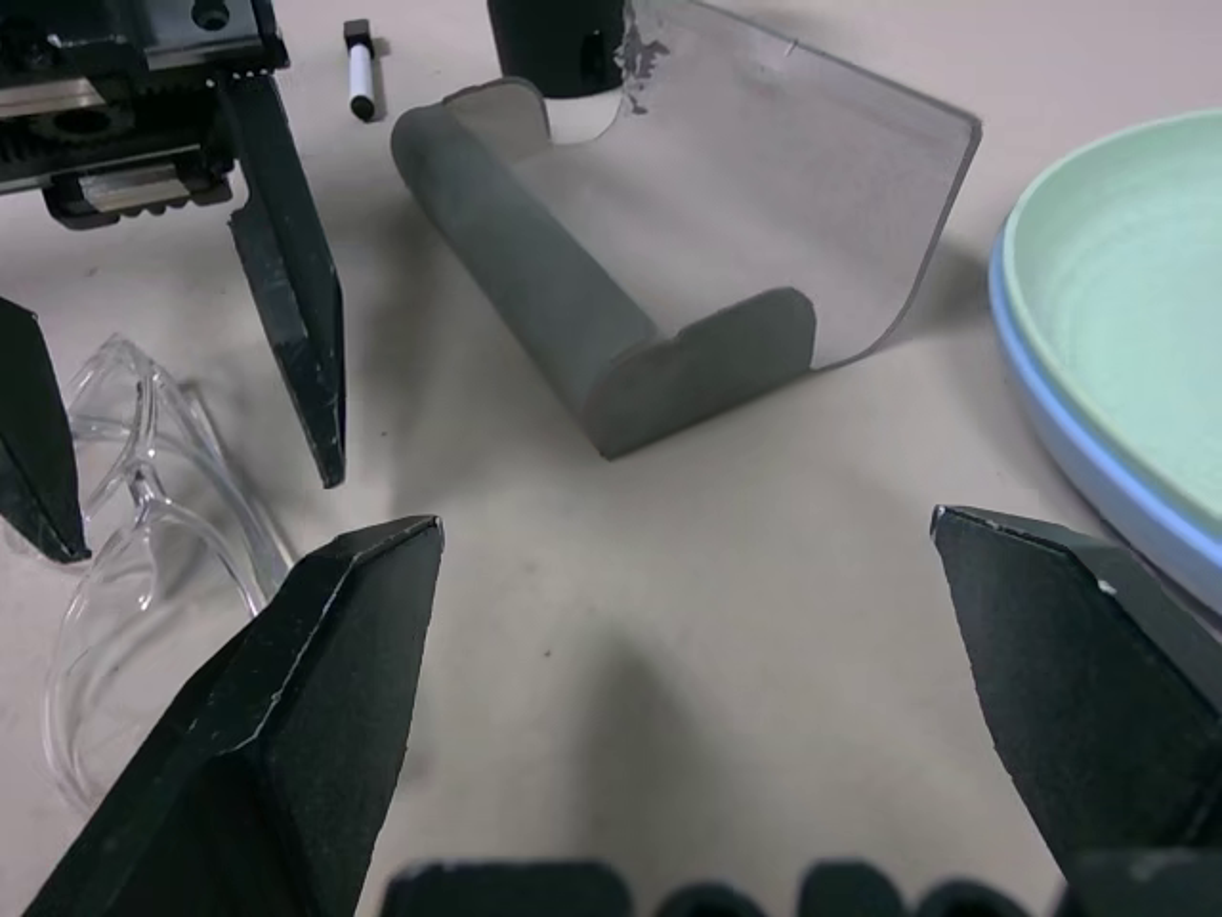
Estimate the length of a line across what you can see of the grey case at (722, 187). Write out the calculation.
True span ≈ 9.9 cm
Opposite edges: (497, 308), (908, 88)
Span in pixels = √((908 - 497)² + (308 - 88)²) = 466 px
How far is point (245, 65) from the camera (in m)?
0.149
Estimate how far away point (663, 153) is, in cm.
24.4
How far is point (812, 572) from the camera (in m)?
0.142
